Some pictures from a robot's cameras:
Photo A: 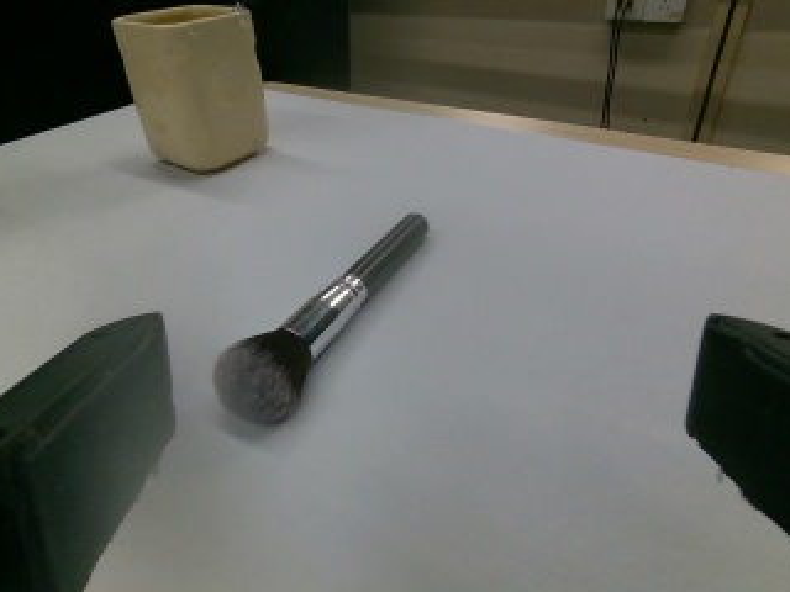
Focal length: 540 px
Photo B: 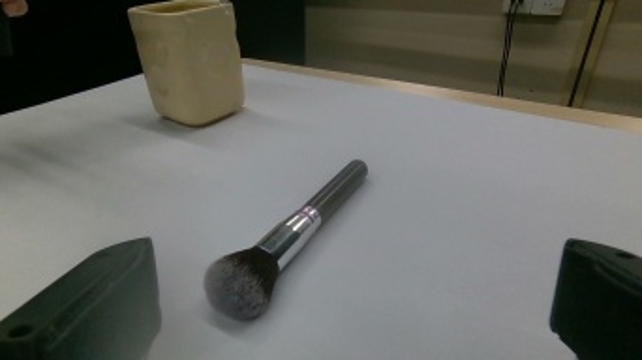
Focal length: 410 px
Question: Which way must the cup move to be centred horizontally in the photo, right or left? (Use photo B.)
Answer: Right

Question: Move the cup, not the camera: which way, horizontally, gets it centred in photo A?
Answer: Right

